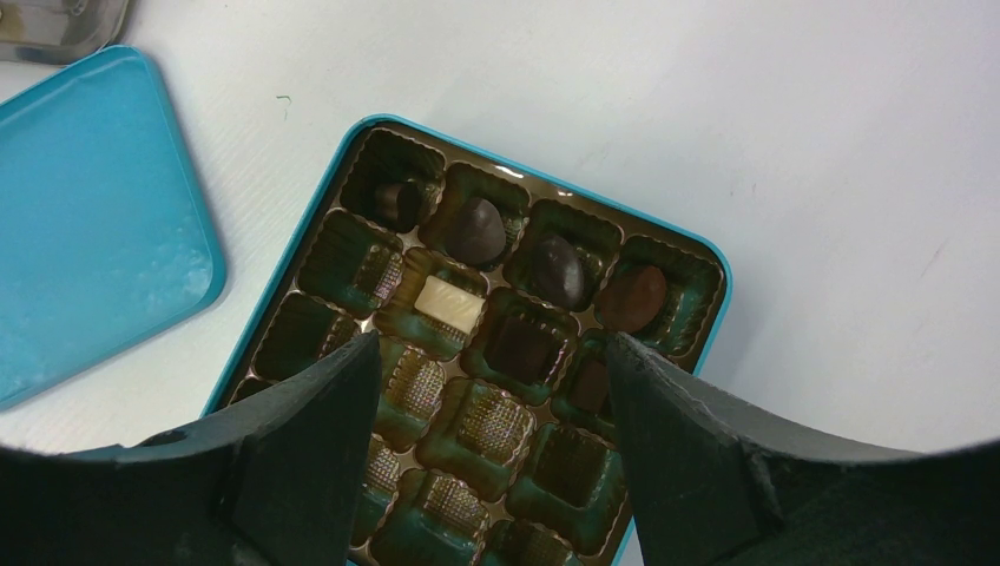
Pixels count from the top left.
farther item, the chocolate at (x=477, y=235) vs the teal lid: the teal lid
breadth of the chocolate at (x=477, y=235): 3 centimetres
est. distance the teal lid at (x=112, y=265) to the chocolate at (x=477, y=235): 23 centimetres
